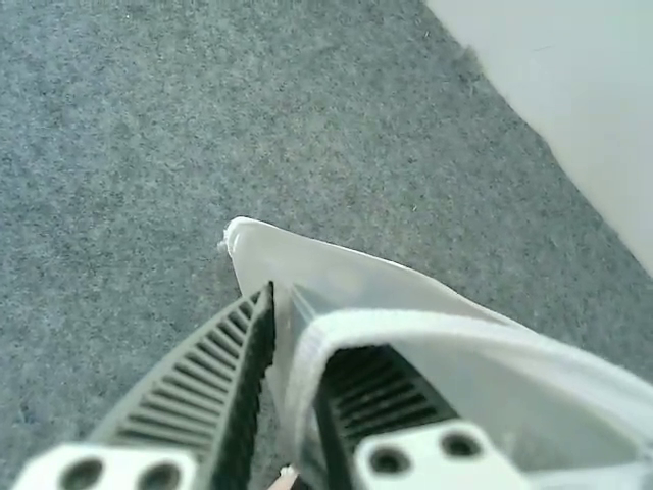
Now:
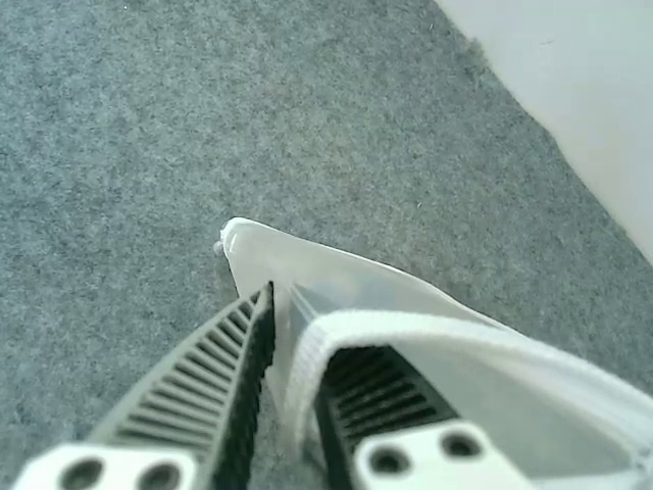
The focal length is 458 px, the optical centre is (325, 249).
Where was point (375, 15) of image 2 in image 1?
[372, 23]
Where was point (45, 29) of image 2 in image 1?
[49, 37]
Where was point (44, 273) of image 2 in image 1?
[48, 275]
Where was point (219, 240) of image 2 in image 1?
[222, 240]
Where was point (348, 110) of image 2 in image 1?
[345, 116]
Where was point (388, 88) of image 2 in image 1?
[384, 94]
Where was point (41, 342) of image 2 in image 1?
[45, 343]
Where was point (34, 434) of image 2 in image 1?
[37, 432]
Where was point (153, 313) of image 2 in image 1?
[154, 315]
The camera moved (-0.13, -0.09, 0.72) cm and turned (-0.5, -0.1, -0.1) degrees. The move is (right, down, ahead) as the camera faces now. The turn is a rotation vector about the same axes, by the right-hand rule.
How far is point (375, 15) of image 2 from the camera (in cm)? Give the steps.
Same point in image 1: (372, 23)
Lens distortion: small
Without the rotation = (372, 23) rotated by (0.5, 0.1, 0.1) degrees = (373, 18)
Disparity in y = 18 - 15 = 3 px, too small to triangulate
Estimated depth ~ 43.2 cm
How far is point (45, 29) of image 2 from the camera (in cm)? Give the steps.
Same point in image 1: (49, 37)
Lens distortion: small
Without the rotation = (49, 37) rotated by (0.5, 0.1, 0.1) degrees = (49, 32)
Disparity in x = 49 - 45 = 4 px, too small to triangulate
Estimated depth ~ 31.2 cm
